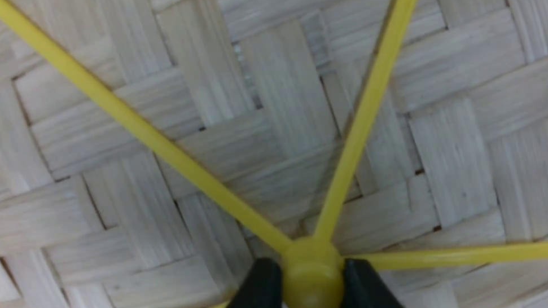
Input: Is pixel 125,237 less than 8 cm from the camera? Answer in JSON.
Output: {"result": false}
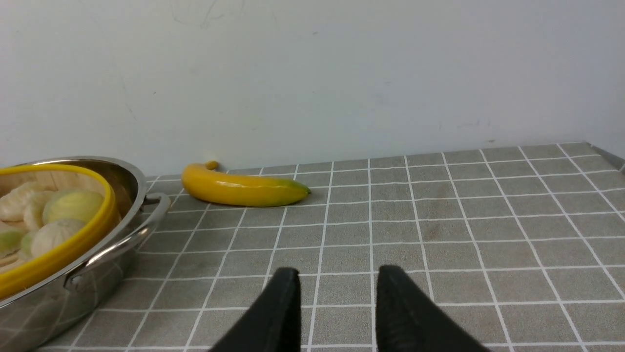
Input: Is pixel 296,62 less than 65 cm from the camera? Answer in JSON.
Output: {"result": true}
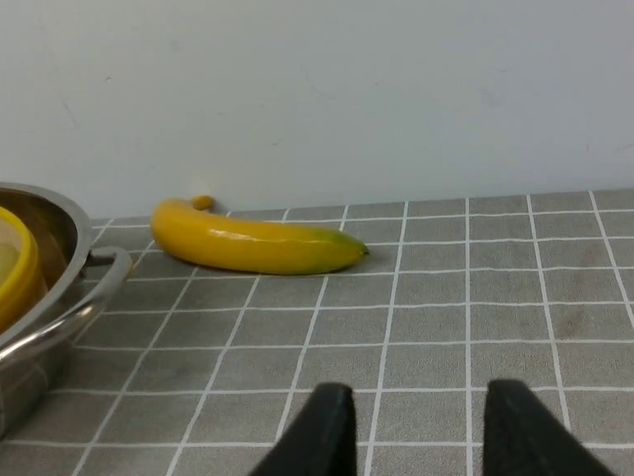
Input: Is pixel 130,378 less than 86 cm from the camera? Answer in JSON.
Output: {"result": true}
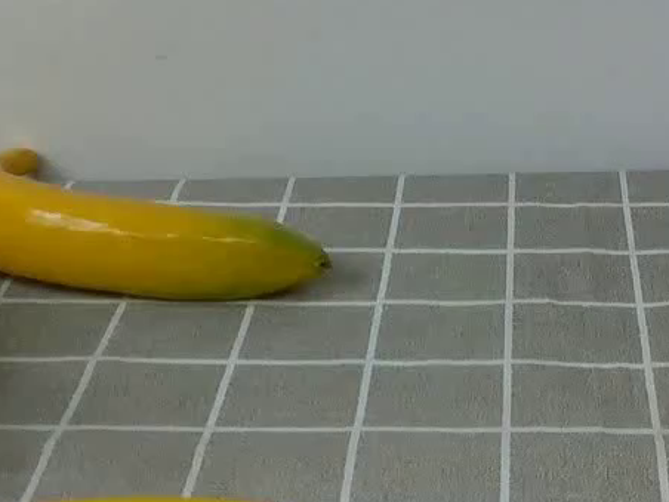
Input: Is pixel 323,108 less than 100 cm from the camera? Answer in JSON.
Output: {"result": true}
